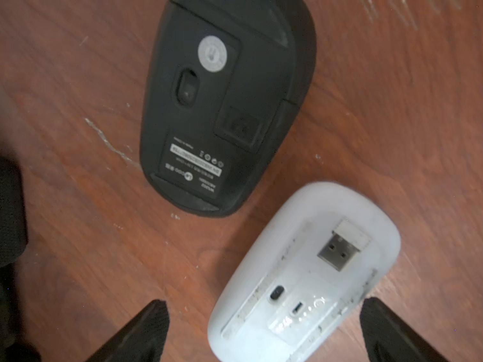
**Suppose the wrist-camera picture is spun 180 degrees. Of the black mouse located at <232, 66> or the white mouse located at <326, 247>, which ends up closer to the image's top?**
the white mouse

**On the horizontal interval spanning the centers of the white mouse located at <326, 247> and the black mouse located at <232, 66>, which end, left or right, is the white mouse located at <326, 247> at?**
right

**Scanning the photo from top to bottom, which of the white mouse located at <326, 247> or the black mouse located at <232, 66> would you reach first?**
the black mouse

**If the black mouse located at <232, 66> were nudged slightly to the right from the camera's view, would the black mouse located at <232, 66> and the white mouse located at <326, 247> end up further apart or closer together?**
closer together

